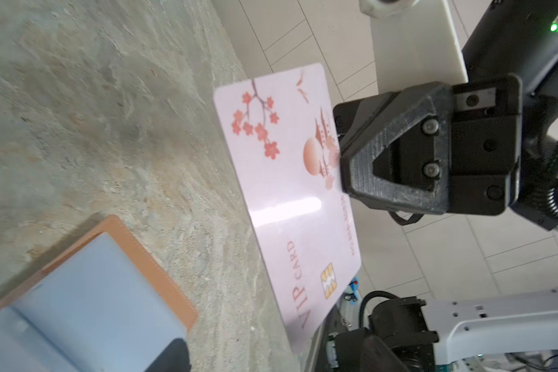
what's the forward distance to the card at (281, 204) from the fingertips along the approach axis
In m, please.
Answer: 0.019 m.
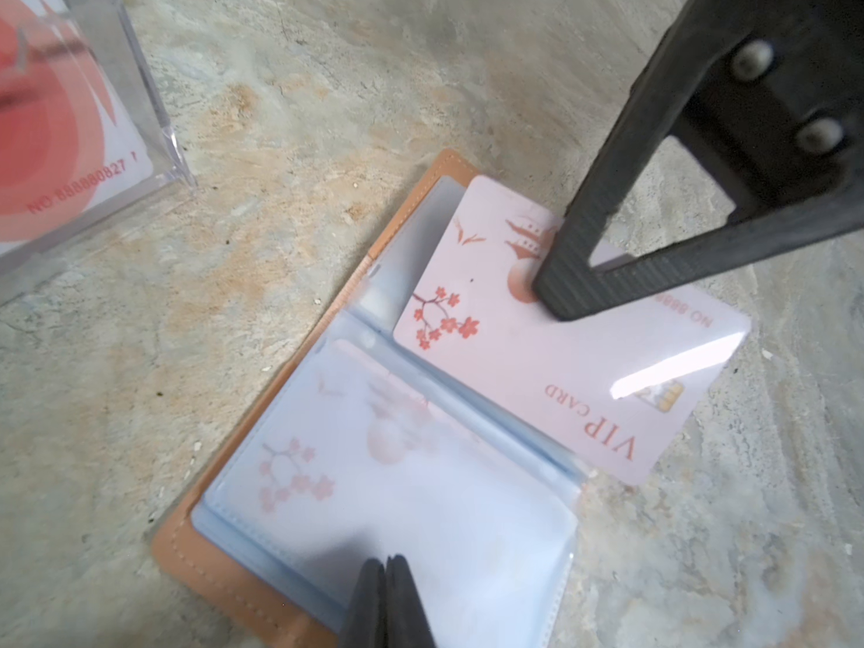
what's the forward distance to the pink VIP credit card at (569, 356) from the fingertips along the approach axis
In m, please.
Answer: 0.037 m.
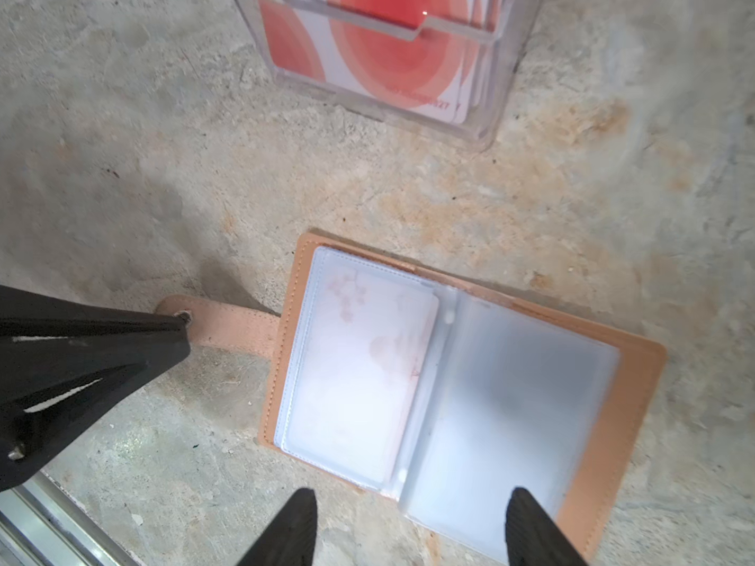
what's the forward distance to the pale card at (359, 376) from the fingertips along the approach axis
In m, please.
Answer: 0.070 m.
